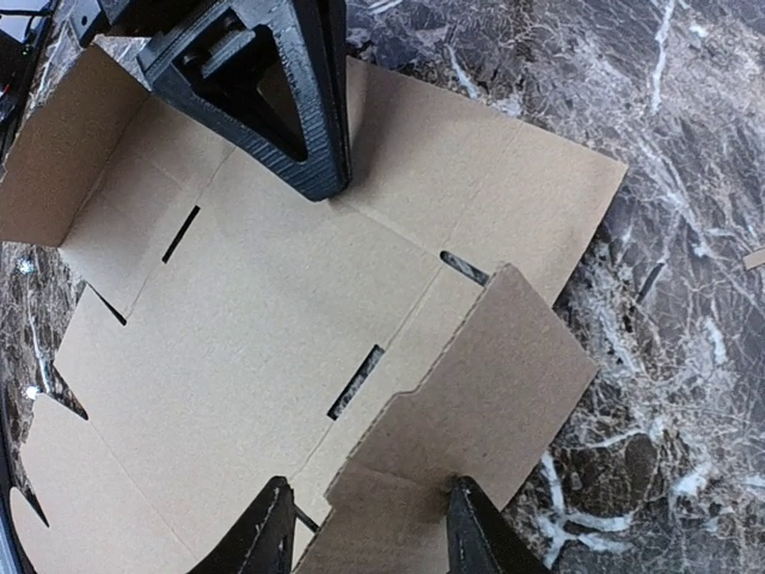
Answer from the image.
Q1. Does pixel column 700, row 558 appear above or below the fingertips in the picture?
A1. below

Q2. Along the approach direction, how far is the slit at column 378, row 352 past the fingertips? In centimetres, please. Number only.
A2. 5.0

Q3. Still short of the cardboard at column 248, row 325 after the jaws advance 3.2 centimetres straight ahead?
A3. yes

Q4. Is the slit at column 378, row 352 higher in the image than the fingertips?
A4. yes

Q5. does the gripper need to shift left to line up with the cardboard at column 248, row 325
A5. yes

